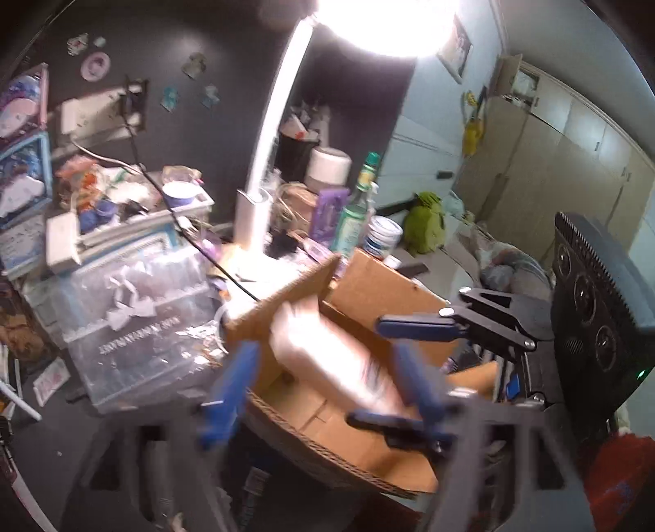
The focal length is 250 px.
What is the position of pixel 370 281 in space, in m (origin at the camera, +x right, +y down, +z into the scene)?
(0.047, 0.006, 0.266)

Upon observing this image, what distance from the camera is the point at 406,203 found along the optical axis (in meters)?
1.031

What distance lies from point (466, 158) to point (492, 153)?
303mm

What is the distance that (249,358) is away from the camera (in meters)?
0.108

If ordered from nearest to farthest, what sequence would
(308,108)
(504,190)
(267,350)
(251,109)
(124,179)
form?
(267,350)
(124,179)
(251,109)
(308,108)
(504,190)

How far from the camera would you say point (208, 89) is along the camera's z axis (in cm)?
33.2

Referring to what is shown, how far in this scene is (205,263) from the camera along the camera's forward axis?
37.6 cm

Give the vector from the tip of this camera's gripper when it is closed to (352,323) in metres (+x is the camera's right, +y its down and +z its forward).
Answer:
(0.028, 0.016, 0.142)

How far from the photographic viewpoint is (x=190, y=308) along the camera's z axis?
0.306 m

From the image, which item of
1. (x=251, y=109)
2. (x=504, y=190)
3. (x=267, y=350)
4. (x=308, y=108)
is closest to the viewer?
(x=267, y=350)

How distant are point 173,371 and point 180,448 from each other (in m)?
0.272

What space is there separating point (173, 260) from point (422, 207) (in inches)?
40.15

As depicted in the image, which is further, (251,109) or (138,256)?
(251,109)

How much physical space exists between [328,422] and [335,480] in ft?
0.334

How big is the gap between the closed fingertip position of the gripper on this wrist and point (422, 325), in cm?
6.1

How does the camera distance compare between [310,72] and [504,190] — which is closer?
[310,72]

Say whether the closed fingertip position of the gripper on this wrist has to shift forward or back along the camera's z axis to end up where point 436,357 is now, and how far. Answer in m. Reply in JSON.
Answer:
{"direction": "forward", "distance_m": 0.107}

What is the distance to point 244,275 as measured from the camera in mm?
399

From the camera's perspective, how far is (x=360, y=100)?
1.510ft

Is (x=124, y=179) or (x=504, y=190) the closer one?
(x=124, y=179)

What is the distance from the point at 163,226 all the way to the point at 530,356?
402 mm

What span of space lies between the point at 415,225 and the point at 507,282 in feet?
2.336

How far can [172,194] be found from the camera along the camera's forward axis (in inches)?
10.68

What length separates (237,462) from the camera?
21.0 cm

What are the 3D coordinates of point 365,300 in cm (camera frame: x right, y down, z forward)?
(4.1, 2.6, 26.6)

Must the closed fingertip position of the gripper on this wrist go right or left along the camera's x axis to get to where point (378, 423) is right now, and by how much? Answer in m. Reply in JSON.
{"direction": "right", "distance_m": 0.027}

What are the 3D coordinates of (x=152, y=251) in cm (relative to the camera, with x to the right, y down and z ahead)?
(-23.3, -3.4, 27.6)
